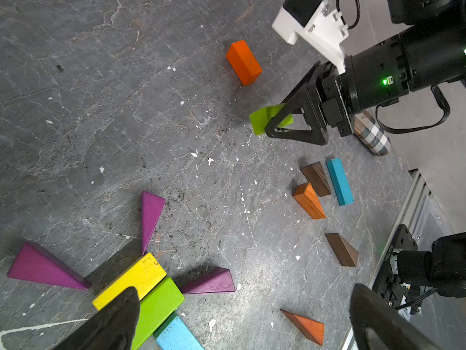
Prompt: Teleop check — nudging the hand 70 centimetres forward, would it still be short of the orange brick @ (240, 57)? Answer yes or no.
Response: No.

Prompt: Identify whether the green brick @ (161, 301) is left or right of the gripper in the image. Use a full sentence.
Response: Measured against the claw, the green brick @ (161, 301) lies left.

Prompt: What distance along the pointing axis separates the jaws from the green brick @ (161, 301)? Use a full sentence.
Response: Moving straight along its axis, the tool tip reaches the level of the green brick @ (161, 301) after 77 millimetres.

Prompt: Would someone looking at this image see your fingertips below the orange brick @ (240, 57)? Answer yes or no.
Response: Yes.

